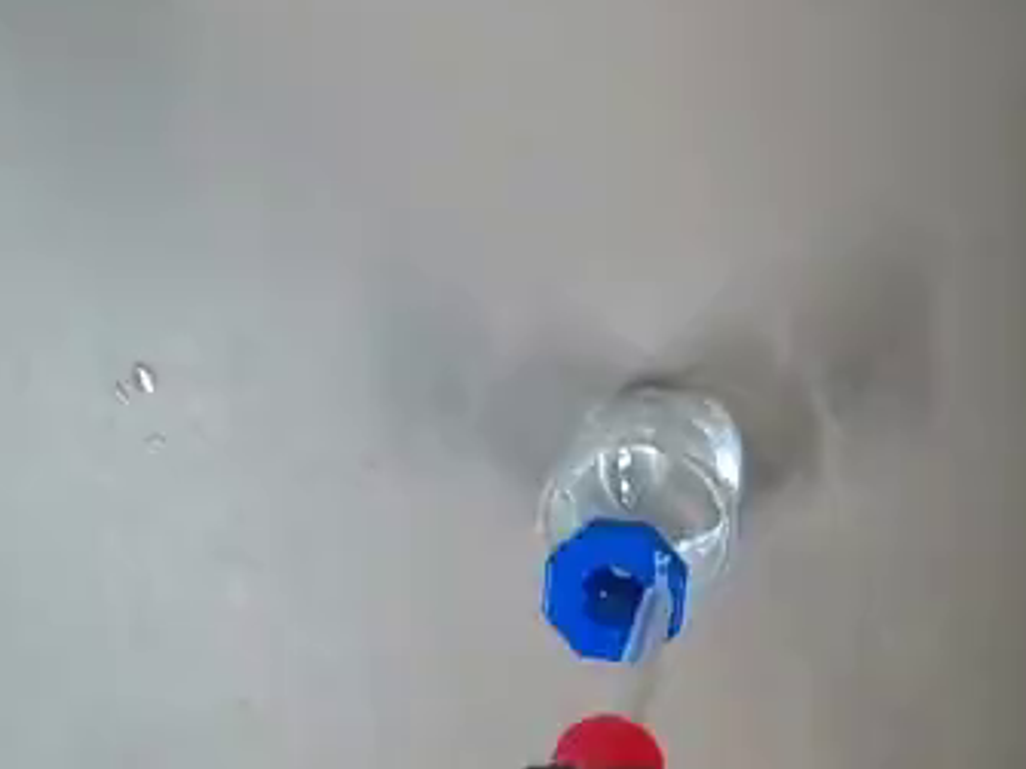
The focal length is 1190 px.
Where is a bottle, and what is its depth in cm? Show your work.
Pixel: (638, 503)
Edges: (543, 508), (734, 538)
Span in the image = sqrt((734 - 543)**2 + (538 - 508)**2) = 193 px
Real span ~ 5.3 cm
Depth = focal length * real span / span in the image = 1190 * 5.3 / 193 = 32.7 cm
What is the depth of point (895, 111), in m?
0.35
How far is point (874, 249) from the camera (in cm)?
35.8
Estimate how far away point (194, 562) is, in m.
0.41
